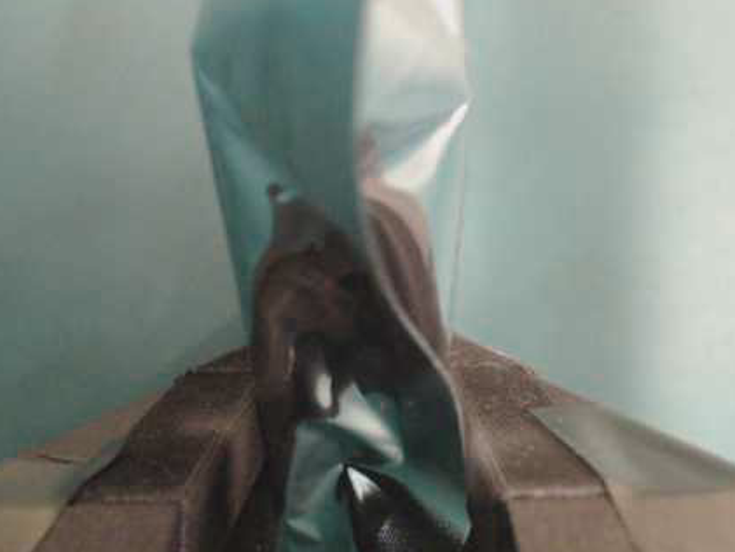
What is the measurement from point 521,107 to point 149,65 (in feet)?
0.194

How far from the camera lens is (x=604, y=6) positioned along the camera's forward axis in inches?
7.55

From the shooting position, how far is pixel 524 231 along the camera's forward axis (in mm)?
170

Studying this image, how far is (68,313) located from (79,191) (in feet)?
0.064

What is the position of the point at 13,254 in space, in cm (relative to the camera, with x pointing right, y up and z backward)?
(-5.0, 0.3, -15.8)

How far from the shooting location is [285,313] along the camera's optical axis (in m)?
0.127

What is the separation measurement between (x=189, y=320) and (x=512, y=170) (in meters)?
0.056

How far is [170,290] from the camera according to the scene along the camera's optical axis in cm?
15.8

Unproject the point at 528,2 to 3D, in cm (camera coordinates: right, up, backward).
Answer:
(2.7, 4.6, -18.9)

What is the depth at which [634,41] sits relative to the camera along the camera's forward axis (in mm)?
189

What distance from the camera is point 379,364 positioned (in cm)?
12.9

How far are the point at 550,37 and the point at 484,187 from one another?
0.033 metres

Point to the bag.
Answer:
[355, 107]

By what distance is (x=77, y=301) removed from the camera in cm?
15.6

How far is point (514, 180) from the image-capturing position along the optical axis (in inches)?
6.84
